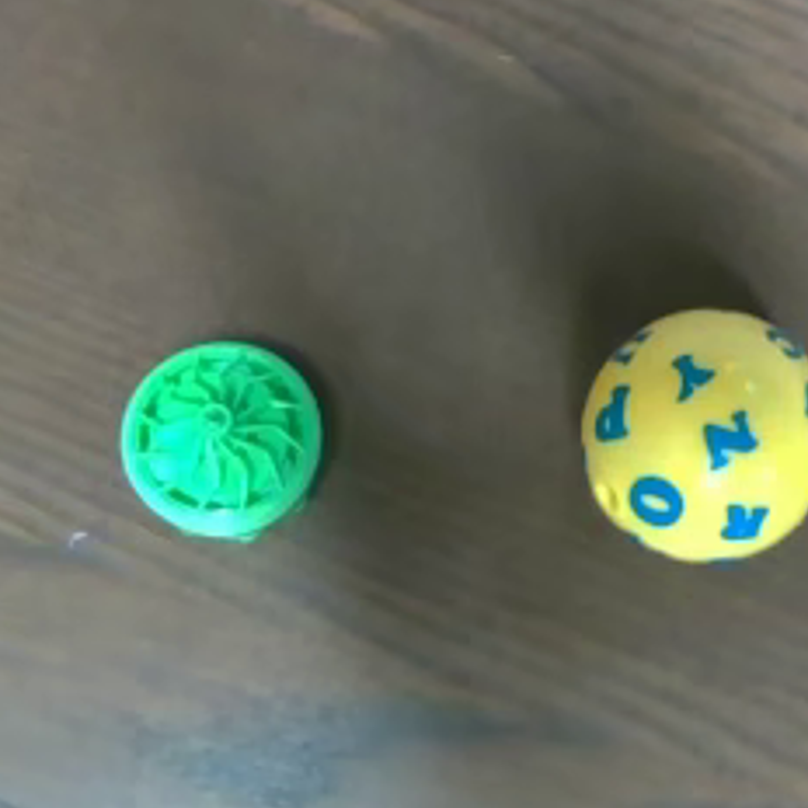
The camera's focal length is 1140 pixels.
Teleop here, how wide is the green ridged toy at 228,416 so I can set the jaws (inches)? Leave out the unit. 2.0
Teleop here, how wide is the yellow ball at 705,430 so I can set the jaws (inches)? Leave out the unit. 2.5
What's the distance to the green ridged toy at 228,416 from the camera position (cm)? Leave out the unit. 29.3
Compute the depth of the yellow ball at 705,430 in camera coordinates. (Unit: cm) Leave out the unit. 26.7
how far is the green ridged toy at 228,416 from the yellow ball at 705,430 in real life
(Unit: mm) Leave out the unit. 121
